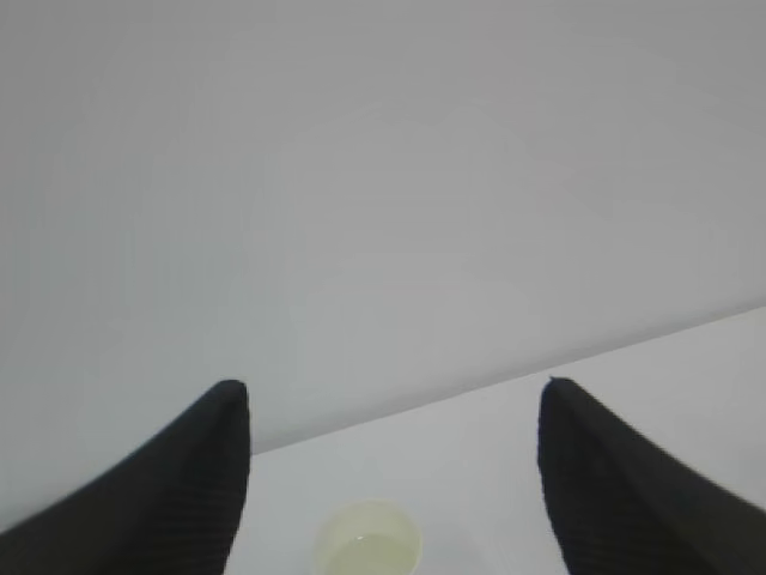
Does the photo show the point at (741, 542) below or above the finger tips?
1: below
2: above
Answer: 1
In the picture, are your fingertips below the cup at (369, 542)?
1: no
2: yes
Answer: 1
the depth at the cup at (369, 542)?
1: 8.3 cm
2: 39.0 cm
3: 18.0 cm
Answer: 2
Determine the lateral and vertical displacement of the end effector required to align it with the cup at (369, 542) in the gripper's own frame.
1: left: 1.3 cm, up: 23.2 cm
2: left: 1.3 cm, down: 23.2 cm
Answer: 2
